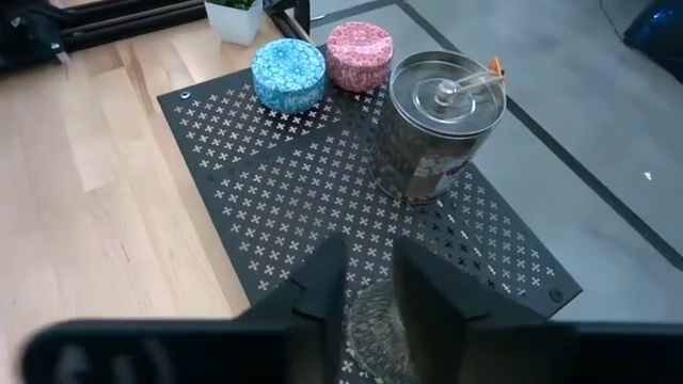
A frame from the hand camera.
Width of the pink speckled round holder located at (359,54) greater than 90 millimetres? no
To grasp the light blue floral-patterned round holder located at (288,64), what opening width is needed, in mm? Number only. 59
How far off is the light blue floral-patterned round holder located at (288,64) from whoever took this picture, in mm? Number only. 288
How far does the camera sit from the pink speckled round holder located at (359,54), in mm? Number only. 301
